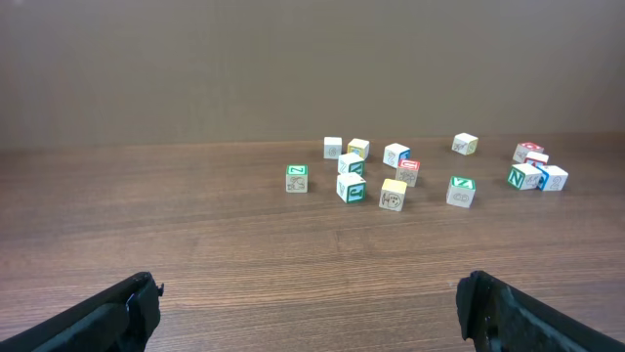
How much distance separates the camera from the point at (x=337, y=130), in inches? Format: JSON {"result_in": 25.0}
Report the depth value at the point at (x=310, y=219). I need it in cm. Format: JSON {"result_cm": 40.8}
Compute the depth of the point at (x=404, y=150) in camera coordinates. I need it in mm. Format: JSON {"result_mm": 523}
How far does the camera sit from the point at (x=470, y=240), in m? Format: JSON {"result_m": 0.379}
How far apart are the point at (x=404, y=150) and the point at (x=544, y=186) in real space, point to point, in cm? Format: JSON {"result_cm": 21.3}
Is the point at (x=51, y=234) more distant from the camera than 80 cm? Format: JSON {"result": false}
